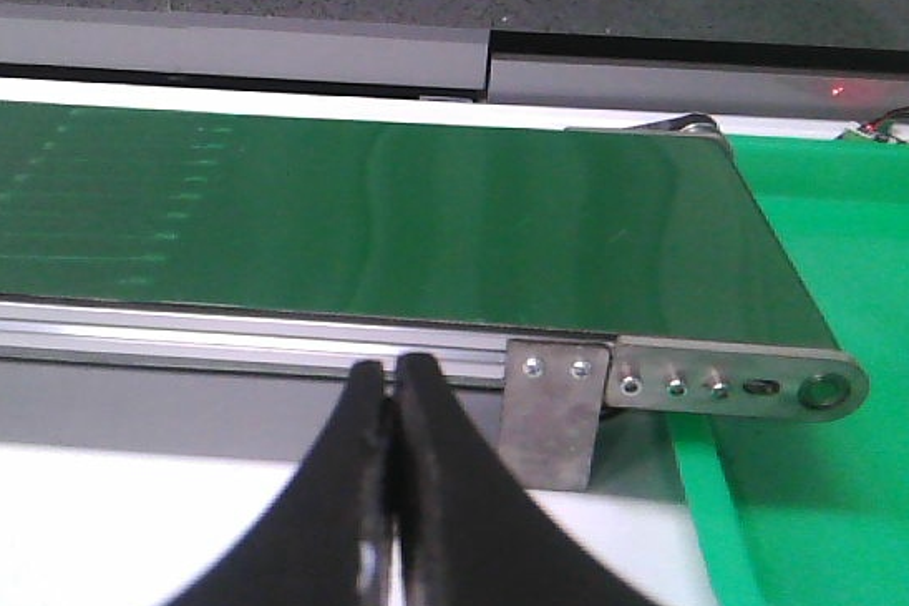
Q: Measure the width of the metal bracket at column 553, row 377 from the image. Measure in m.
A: I'd put it at 0.032 meters.
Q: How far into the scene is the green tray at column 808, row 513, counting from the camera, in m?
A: About 0.294 meters from the camera.
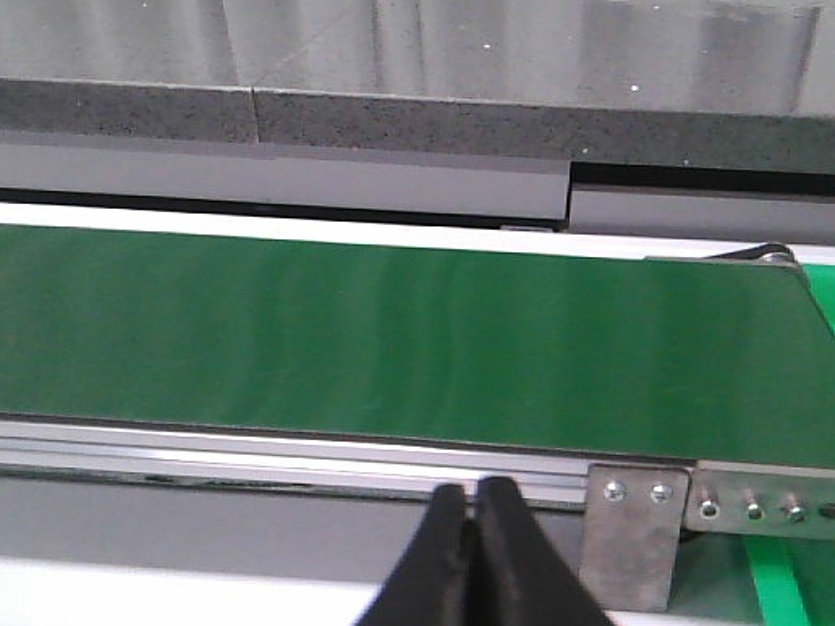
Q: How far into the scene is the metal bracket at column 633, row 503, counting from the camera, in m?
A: About 0.275 meters from the camera.
